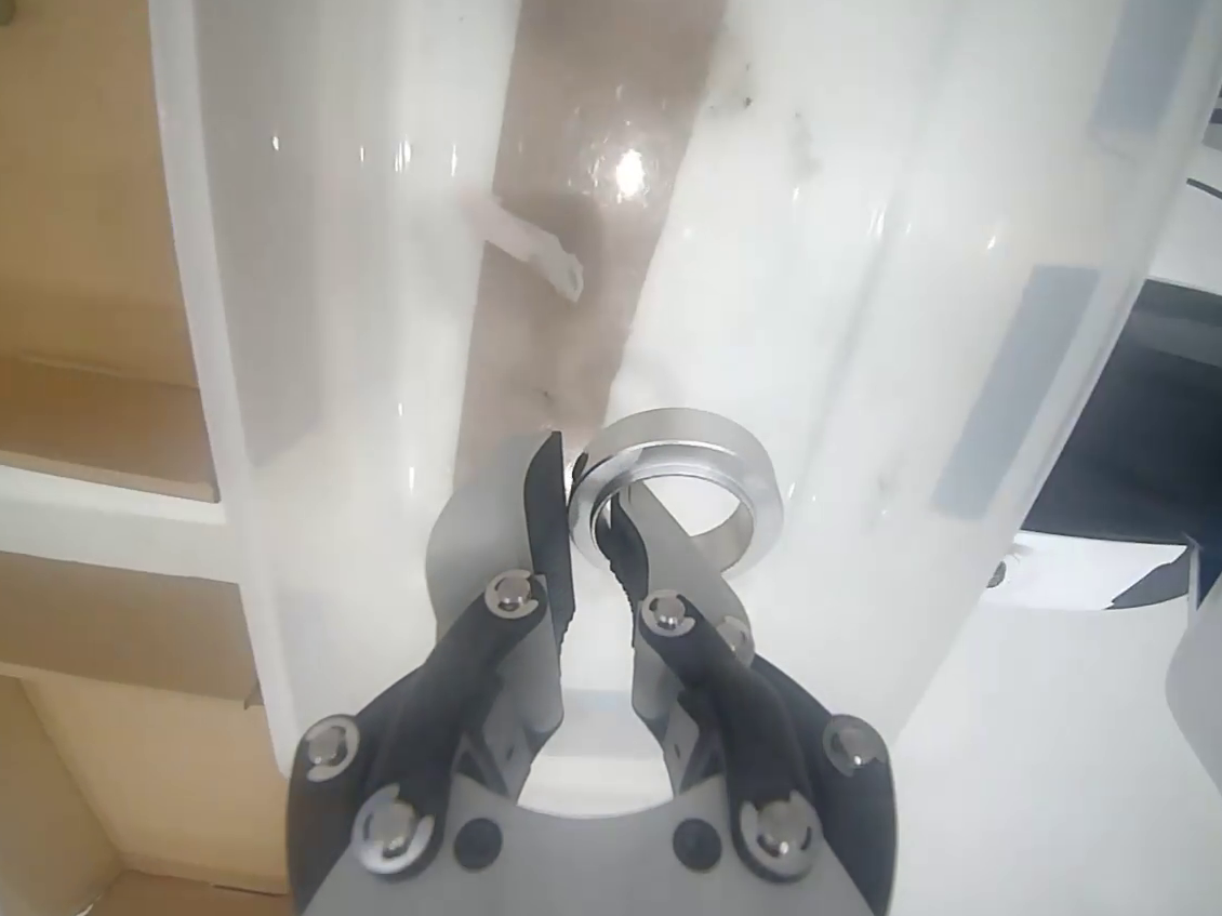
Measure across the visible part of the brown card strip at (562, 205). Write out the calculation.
Real size: about 6.1 cm
Edges: (494, 192), (663, 224)
Apparent size = sqrt((663 - 494)^2 + (224 - 192)^2) = 172 px
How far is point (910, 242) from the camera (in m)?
0.186
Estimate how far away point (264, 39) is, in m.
0.154
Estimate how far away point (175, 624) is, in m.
0.221
